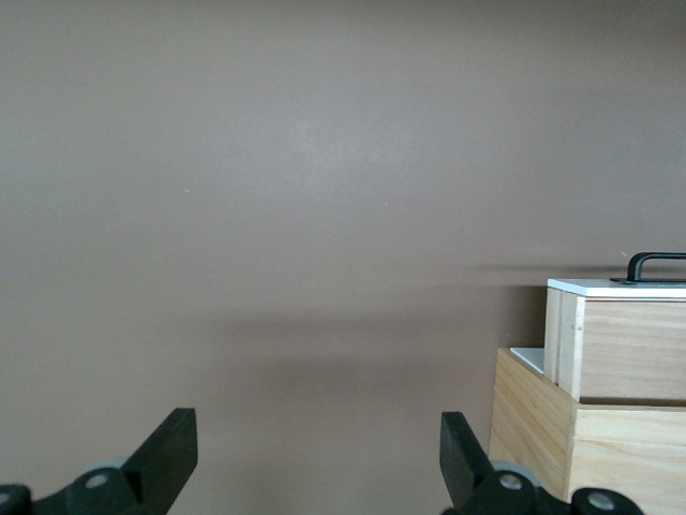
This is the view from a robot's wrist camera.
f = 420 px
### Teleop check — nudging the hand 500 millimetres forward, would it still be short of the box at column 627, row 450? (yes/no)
No.

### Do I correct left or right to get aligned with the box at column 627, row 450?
My answer: right.

